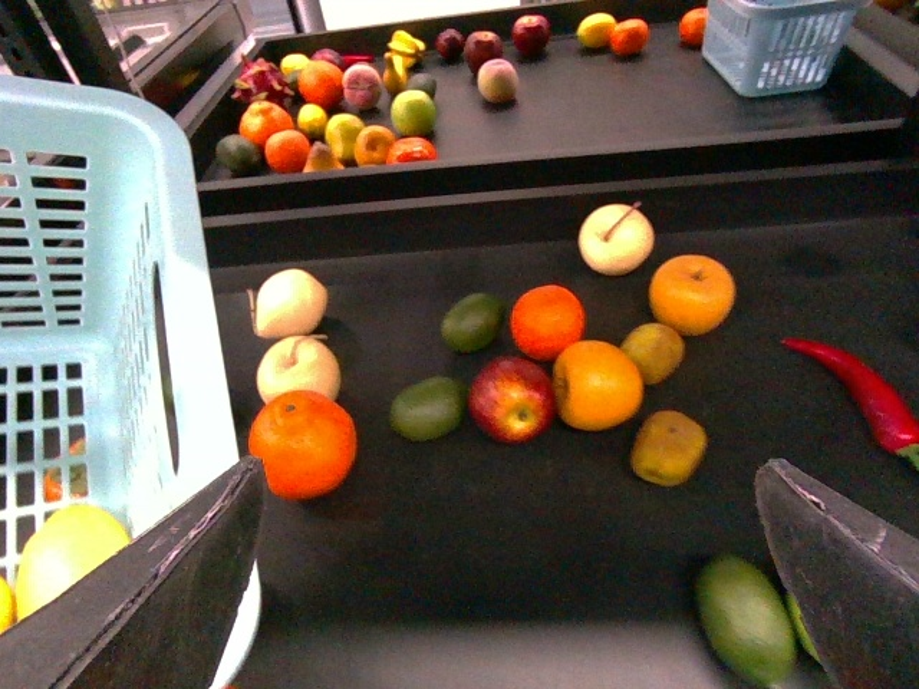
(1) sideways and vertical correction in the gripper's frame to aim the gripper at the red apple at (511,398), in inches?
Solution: Move 1.5 in to the right and 9.3 in down.
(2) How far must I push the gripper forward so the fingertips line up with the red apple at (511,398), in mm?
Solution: The red apple at (511,398): 364 mm.
